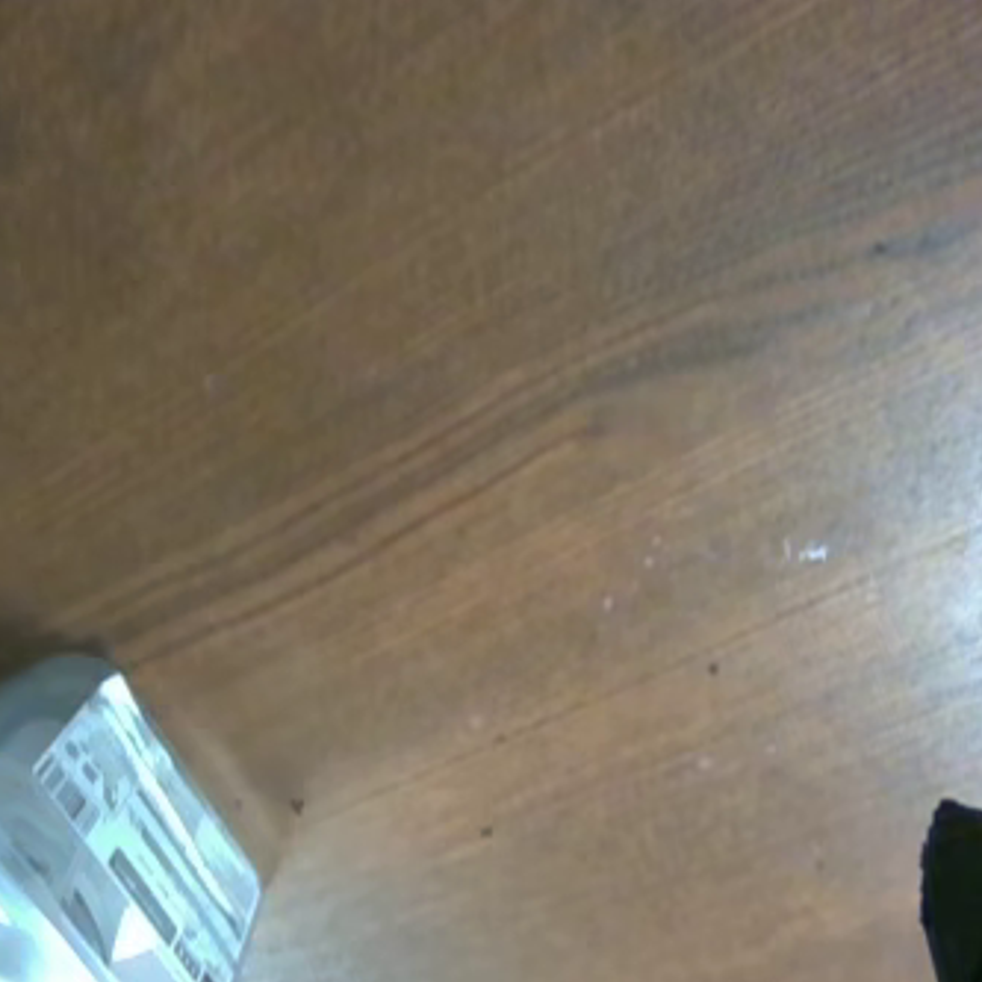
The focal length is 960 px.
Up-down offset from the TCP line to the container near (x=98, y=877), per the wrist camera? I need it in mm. Down: 116 mm
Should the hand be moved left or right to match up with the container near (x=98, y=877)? Left
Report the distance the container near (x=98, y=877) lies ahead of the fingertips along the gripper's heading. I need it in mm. ~116 mm
